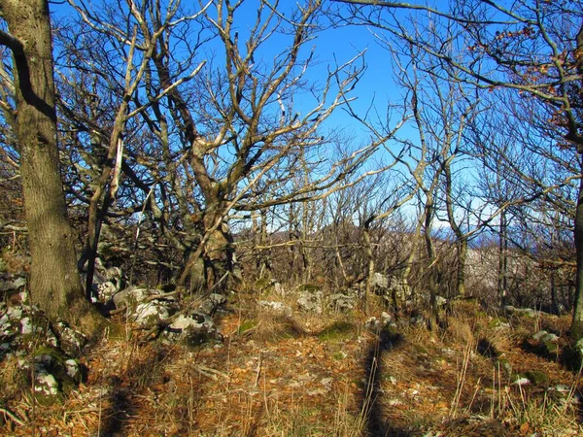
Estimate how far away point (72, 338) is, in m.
4.098
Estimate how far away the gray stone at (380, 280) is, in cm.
673.8
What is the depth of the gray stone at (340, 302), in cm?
630.1
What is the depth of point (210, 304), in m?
5.680
